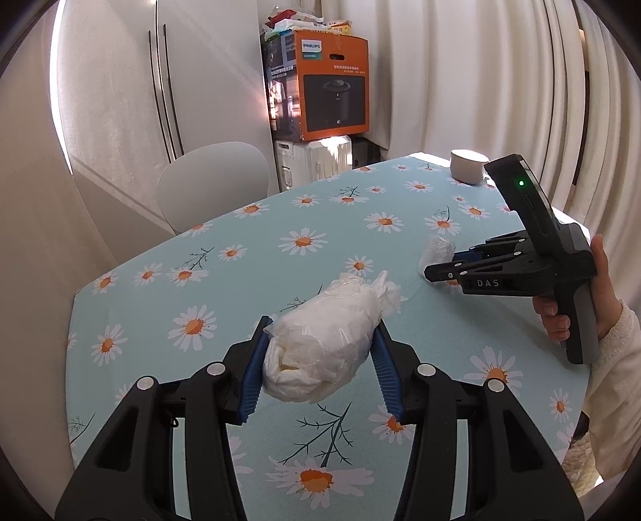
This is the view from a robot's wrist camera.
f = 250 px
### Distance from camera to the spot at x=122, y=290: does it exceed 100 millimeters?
yes

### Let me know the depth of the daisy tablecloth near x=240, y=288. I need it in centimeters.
28 centimeters

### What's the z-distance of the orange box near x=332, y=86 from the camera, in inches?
36 inches

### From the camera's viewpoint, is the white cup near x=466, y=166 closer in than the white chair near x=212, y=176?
yes

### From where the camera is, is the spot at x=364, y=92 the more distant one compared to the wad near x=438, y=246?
yes

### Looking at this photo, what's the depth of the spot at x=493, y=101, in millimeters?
615 millimeters

